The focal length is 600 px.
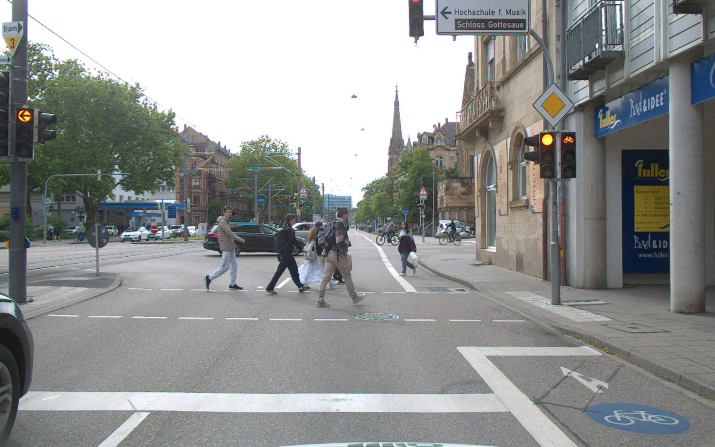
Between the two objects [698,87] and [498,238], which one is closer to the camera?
[698,87]

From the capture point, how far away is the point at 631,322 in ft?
29.2

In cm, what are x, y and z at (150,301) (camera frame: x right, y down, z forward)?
(-393, 144, 1110)

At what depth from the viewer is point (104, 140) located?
68365 mm

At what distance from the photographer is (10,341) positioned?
3.98 meters

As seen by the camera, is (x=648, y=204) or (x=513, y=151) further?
(x=513, y=151)

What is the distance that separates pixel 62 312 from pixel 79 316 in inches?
25.7

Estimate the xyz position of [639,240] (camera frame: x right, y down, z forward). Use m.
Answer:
(6.22, 0.44, 13.55)

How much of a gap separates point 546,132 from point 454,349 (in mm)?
8845

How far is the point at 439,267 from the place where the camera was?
69.9 feet

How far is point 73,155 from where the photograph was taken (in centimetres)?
6735

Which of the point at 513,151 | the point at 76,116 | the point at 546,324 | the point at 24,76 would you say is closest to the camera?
the point at 546,324

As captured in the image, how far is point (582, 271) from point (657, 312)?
371 centimetres

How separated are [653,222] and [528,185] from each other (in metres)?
3.58

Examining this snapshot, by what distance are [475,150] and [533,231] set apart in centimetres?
770

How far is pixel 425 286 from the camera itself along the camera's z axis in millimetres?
14748

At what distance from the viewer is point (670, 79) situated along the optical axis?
10.0 m

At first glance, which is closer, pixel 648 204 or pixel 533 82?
pixel 648 204

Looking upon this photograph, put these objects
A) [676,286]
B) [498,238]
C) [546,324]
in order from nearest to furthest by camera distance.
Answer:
[546,324] < [676,286] < [498,238]

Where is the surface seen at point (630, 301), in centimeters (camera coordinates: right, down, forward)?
(498, 144, 1122)

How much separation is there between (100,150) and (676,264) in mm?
67714

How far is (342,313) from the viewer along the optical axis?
9885mm

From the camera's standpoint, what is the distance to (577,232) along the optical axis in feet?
44.3
